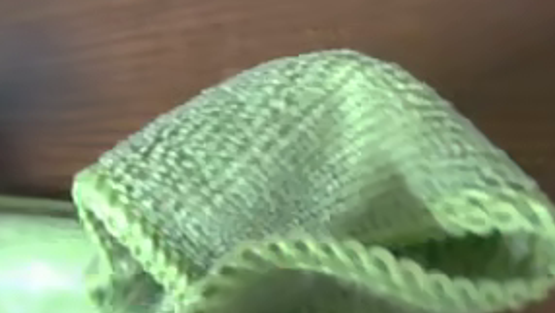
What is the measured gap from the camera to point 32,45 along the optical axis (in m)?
0.286

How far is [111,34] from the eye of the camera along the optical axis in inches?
10.54

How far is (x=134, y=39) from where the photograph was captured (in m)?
0.261

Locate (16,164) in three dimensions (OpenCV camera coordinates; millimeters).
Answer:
(-114, 3, 268)

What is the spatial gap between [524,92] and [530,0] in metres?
0.030

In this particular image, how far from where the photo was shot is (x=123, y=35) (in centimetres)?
26.4

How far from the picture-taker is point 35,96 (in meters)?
0.275

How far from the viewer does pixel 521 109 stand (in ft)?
0.628

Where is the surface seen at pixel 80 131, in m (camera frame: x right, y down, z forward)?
(-0.082, -0.010, 0.258)

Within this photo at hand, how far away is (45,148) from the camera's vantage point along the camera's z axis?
26.4 centimetres

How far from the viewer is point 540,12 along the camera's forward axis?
198 mm

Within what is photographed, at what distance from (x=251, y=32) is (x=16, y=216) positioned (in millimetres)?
111

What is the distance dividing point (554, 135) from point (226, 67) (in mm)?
115

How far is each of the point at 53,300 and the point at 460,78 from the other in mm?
151

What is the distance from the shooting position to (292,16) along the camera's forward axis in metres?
0.233

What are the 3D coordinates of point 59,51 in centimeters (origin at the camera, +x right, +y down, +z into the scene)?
(-9.8, -4.7, 27.7)
